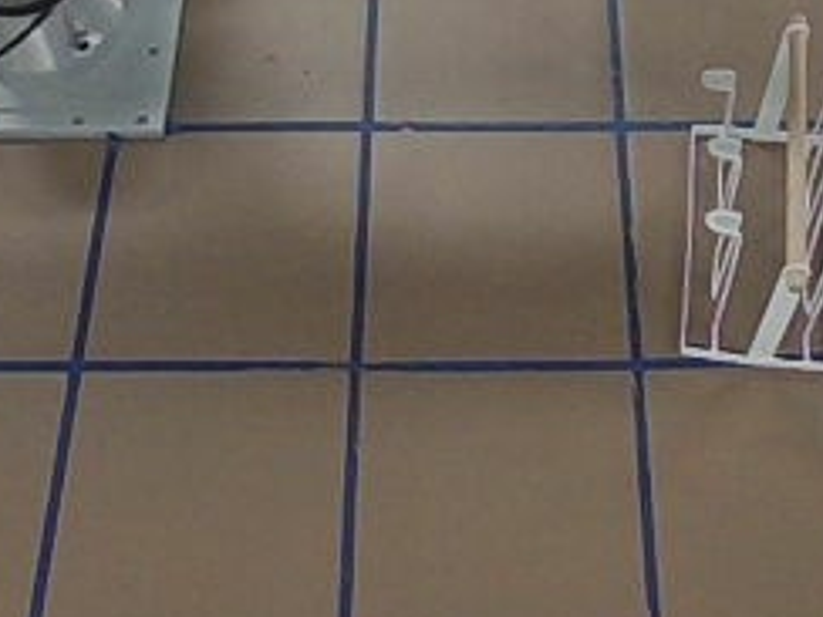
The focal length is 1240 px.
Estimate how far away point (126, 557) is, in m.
0.984
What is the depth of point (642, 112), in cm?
118.8
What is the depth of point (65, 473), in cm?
102.0
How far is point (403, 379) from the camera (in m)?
1.057
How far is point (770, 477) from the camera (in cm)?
101.0
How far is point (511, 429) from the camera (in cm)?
103.5
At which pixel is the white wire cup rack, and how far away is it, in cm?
(757, 251), 111.2 cm
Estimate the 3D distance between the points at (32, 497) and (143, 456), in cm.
9.1
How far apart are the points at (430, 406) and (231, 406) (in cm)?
16.7
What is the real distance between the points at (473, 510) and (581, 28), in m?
0.490
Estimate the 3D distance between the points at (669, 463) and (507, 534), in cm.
14.5
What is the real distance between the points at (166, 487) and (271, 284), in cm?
19.4
